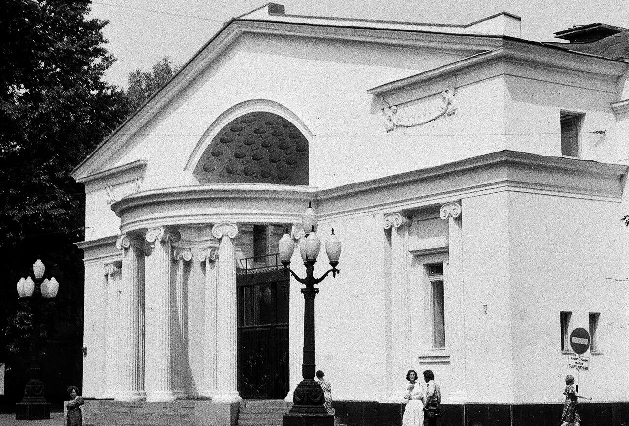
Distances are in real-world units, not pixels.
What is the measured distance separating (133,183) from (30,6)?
34.1 ft

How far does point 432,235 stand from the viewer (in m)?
28.6

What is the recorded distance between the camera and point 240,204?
31043 mm

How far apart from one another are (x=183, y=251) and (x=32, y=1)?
30.0 feet

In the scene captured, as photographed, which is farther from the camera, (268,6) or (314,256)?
(268,6)

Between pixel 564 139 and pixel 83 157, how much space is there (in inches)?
1059

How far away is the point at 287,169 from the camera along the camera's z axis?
36.9m

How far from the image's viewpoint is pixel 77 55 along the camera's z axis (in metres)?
49.4

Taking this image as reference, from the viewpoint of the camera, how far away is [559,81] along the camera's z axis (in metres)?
27.7

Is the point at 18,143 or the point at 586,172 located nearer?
the point at 586,172

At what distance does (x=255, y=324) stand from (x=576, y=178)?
43.6 feet

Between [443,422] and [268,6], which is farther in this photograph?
[268,6]

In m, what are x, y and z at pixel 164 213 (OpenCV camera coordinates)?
(-4.34, 0.01, 31.94)

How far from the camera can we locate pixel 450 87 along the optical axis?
28298 millimetres

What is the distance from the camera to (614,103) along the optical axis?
93.8ft

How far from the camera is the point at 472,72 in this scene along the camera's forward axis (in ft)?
90.6

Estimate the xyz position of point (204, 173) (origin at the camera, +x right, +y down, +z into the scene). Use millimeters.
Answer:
(-3596, -1285, 36315)

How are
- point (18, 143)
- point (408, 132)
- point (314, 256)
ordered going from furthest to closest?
point (18, 143)
point (408, 132)
point (314, 256)

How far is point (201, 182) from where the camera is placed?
3609cm

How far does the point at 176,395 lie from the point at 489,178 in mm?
12449

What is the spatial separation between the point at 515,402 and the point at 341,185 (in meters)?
8.29

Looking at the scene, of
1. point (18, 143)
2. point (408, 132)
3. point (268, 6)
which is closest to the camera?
point (408, 132)

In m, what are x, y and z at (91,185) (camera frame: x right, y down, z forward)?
(-8.76, -1.07, 43.36)
